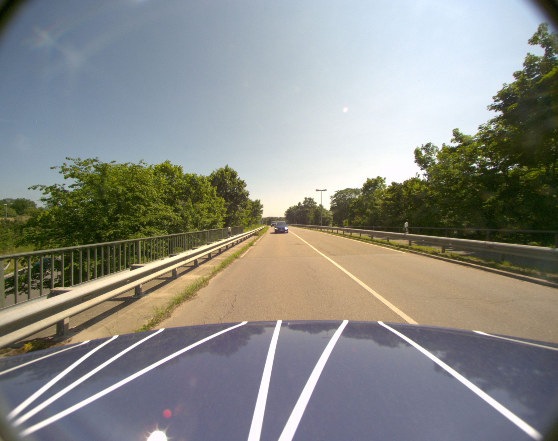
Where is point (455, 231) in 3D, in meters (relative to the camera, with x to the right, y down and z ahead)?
(11.46, 0.60, 12.78)

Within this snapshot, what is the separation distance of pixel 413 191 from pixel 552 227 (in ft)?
36.0

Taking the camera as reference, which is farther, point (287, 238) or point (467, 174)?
point (287, 238)

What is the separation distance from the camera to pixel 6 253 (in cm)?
3888

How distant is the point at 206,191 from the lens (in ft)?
50.9

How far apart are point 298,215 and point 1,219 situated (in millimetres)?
75697

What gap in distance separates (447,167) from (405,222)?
24.2ft

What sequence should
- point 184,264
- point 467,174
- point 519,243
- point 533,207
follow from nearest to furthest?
point 184,264 → point 533,207 → point 519,243 → point 467,174

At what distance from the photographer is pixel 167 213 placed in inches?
507

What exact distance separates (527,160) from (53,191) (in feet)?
74.5

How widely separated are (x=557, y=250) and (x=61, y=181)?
794 inches

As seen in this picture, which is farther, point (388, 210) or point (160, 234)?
point (388, 210)

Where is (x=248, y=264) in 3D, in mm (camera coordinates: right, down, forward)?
(-1250, 1623, 7679)

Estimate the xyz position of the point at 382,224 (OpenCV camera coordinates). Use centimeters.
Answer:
(1204, 21, 2314)

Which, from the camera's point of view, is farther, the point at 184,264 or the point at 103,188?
the point at 103,188

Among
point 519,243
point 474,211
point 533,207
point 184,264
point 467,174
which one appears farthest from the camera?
point 467,174

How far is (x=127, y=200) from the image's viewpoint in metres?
10.0

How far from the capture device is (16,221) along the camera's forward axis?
48849mm

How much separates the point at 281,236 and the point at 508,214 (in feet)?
51.1

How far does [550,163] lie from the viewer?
796 centimetres

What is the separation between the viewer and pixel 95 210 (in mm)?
9444

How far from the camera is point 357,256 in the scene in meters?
9.50

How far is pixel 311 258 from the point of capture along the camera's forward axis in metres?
9.24
